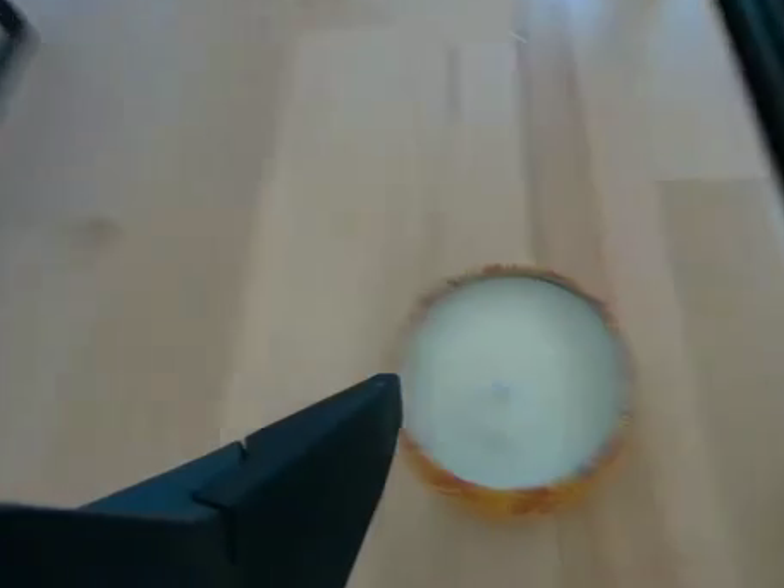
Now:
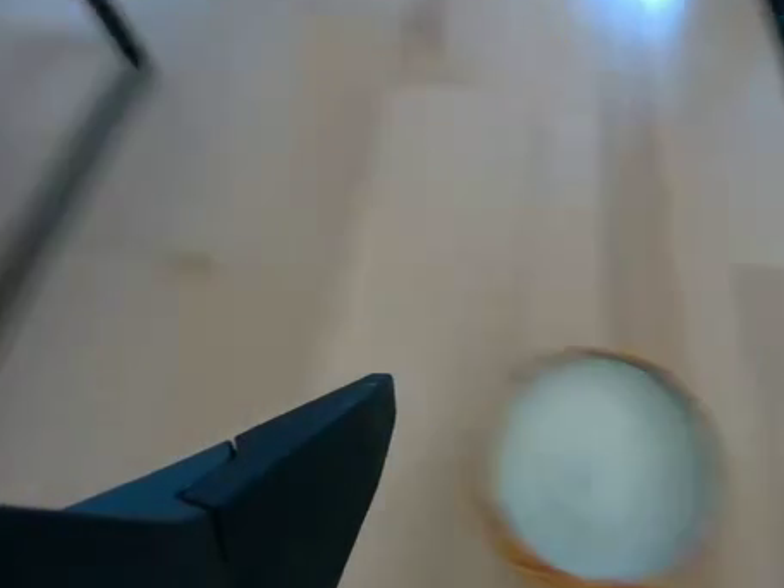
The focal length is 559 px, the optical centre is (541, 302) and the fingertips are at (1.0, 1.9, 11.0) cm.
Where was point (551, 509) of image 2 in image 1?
[464, 430]
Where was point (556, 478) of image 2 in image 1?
[467, 398]
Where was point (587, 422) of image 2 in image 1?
[498, 339]
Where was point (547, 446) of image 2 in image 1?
[457, 369]
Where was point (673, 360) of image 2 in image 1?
[590, 269]
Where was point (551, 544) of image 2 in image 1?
[464, 462]
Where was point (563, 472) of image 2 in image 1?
[475, 391]
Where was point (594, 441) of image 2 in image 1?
[505, 357]
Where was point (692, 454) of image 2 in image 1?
[606, 359]
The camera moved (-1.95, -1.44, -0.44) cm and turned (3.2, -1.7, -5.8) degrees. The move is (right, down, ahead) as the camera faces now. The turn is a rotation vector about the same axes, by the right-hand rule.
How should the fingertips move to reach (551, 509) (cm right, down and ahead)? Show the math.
Same point in image 1: (464, 430)
Lens distortion: small
Corrected for the turn = (464, 430) rotated by (-3.2, 1.7, 5.8) degrees = (466, 455)
Disparity in x = 466 − 551 = -85 px
Pixels from centre = 466 − 541 = -75 px
Depth = (focal length × move right − pixels from centre × move ahead) / disparity = (559 × (-1.95) − (-75) × (-0.44)) / (-85) = (-1090.05 − 33) / (-85) = -1123.05 / (-85) = 13.2 cm
Right of the camera = (x − centre x) × depth / focal length = (551 − 541) × 13.2 / 559 = 0.2 cm
Down from the camera = (y − centre y) × depth / focal length = (509 − 302) × 13.2 / 559 = 4.9 cm
From the fingertips = (right, down, depth) − fingertips = (0.2, 4.9, 13.2) − (1.0, 1.9, 11.0) = (-0.8, 3.0, 2.2) cm
If I closed now, would that point be between the fingertips? no
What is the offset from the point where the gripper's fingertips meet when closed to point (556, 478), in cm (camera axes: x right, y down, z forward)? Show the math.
Same point in image 1: (467, 398)
Lens distortion: small
Corrected for the turn = (467, 398) rotated by (-3.2, 1.7, 5.8) degrees = (472, 423)
Disparity in x = 472 − 556 = -84 px
Pixels from centre = 472 − 541 = -69 px
Depth = (focal length × move right − pixels from centre × move ahead) / disparity = (559 × (-1.95) − (-69) × (-0.44)) / (-84) = (-1090.05 − 30.36) / (-84) = -1120.41 / (-84) = 13.3 cm
Right of the camera = (x − centre x) × depth / focal length = (556 − 541) × 13.3 / 559 = 0.4 cm
Down from the camera = (y − centre y) × depth / focal length = (478 − 302) × 13.3 / 559 = 4.2 cm
From the fingertips = (right, down, depth) − fingertips = (0.4, 4.2, 13.3) − (1.0, 1.9, 11.0) = (-0.6, 2.3, 2.3) cm
If I closed now, would that point be between the fingertips? no
